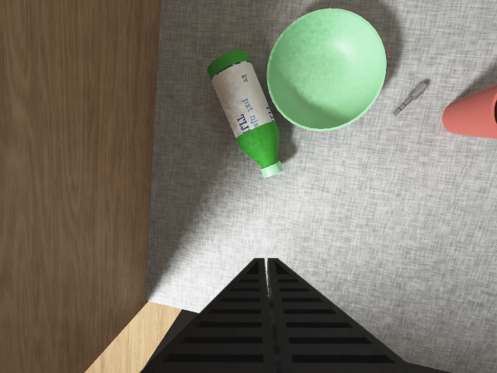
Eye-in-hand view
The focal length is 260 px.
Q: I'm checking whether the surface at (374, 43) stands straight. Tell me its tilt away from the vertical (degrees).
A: 23 deg
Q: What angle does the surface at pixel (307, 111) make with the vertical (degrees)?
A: 52 deg
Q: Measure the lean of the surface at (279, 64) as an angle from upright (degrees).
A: 37 deg
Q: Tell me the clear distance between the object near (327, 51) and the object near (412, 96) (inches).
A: 1.8in
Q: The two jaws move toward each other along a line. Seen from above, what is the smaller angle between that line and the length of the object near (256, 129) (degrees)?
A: 67 deg
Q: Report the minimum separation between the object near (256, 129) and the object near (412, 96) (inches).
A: 6.1in
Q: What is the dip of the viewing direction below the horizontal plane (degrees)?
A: 76 deg
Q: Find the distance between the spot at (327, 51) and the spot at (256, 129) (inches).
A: 5.8in
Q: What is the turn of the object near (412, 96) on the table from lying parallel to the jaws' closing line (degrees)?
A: 48 deg
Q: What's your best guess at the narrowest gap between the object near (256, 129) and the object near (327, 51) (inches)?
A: 0.4in
